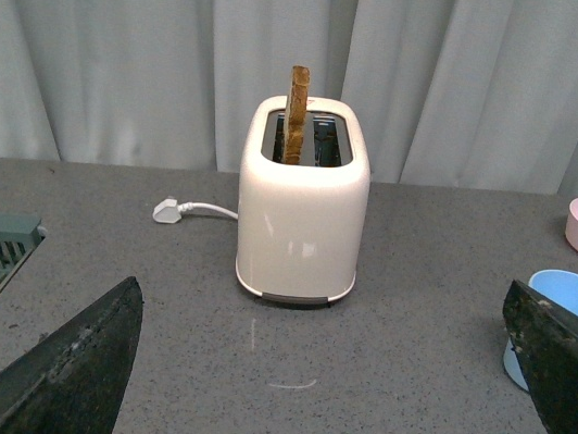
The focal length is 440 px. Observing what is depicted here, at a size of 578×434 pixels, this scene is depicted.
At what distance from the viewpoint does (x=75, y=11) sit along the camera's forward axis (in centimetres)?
60.7

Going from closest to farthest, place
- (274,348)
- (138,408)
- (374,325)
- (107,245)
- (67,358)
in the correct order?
(67,358), (138,408), (274,348), (374,325), (107,245)

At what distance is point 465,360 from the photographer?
0.435 metres

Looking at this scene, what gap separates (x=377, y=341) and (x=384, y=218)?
0.237 meters

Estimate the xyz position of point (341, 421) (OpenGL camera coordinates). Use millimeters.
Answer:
(45, -176, -374)

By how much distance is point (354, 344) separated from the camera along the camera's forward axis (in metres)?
0.445

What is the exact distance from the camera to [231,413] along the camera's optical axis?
373 millimetres

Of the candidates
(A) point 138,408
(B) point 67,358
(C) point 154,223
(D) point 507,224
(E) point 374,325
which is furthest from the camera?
(D) point 507,224

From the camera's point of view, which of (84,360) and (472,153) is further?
(472,153)

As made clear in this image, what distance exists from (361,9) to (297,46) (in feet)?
0.321

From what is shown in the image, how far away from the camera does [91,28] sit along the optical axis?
62.1cm

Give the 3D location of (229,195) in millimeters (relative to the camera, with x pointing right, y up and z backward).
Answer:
(-92, 34, -670)

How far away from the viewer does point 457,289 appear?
522 millimetres

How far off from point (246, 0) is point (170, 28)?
11.6cm

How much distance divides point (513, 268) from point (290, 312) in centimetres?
30.3

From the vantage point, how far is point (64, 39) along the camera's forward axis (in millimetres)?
630

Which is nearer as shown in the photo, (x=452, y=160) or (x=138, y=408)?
(x=138, y=408)

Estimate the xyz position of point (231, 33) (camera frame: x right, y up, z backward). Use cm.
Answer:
(-8.1, 25.9, -60.6)

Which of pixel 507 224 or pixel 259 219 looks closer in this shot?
pixel 259 219

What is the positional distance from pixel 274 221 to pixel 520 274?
34.4 centimetres

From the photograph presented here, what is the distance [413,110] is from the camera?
2.161ft

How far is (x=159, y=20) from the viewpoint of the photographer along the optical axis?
59.8 cm

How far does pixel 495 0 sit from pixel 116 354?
63.0cm
